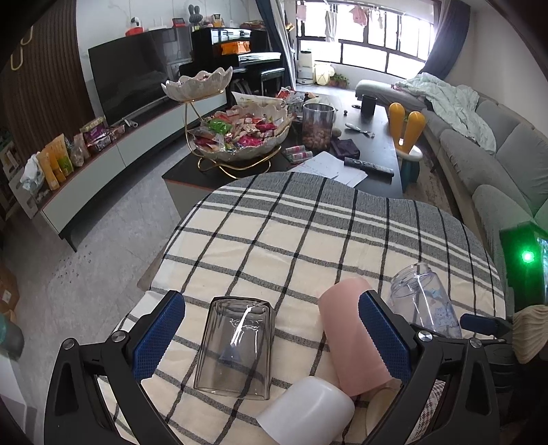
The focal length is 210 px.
The pink cup at [353, 335] is how far from the camera (meters)? Answer in JSON. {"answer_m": 0.15}
Is the gap between the camera and the checked cloth at [308, 233] smaller than 0.13 m? Answer in JSON. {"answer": false}
how much further back is the dark coffee table at [370, 144] compared to the white cup at [308, 407]
(in meters) Answer in JSON. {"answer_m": 0.57}
From where this photo was taken, how far away is the spot at pixel [221, 246] (meters)? Answer in JSON. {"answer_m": 0.29}
